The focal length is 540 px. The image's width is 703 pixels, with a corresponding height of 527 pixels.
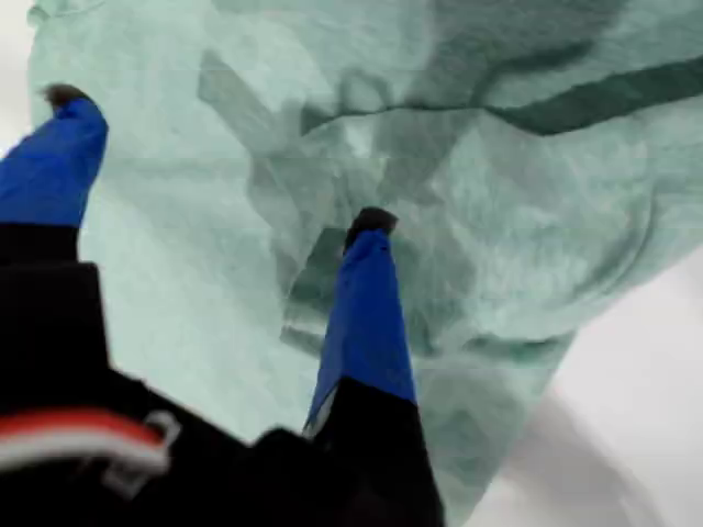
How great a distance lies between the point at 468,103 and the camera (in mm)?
156

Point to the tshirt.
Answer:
(527,220)

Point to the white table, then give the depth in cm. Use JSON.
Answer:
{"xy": [648, 440], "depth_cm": 17.1}

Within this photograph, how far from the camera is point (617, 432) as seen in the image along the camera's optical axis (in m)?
0.174

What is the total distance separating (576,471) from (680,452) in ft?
0.108

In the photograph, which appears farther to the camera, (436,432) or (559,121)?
(436,432)

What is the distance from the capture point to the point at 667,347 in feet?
0.523

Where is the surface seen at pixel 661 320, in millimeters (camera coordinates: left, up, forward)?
(-91, -16, 158)

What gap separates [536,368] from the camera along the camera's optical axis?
6.89 inches

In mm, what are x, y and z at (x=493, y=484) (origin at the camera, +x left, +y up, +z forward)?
(-54, -82, 201)

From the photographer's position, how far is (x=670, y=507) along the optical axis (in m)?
0.175

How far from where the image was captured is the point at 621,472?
178mm

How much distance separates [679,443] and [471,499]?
7.6 centimetres

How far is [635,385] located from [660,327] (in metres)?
0.021

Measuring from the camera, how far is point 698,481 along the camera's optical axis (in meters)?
0.168

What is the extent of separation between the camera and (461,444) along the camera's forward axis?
0.200 metres
